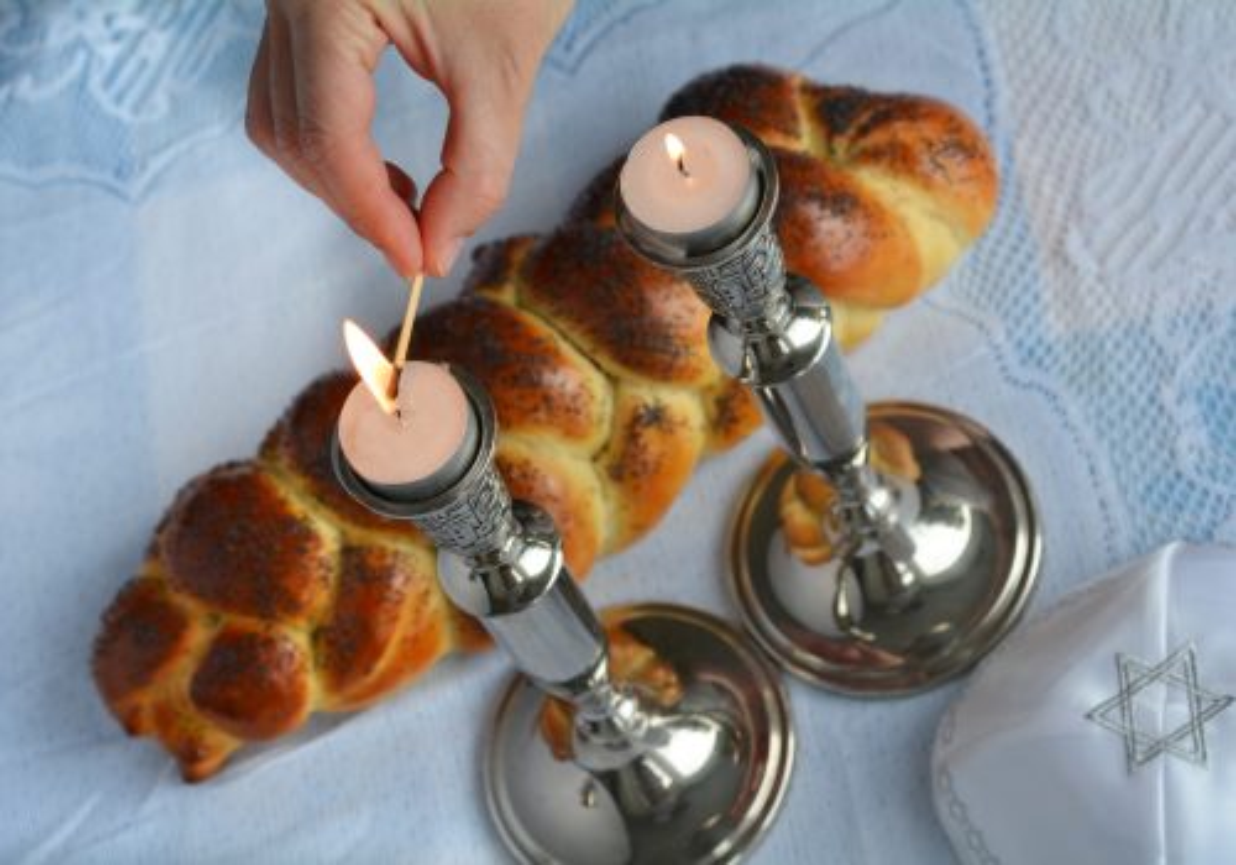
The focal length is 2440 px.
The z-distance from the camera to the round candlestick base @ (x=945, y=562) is 824 mm.
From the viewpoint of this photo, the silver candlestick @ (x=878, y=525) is 810 mm away.
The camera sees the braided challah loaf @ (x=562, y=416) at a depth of 819 mm.
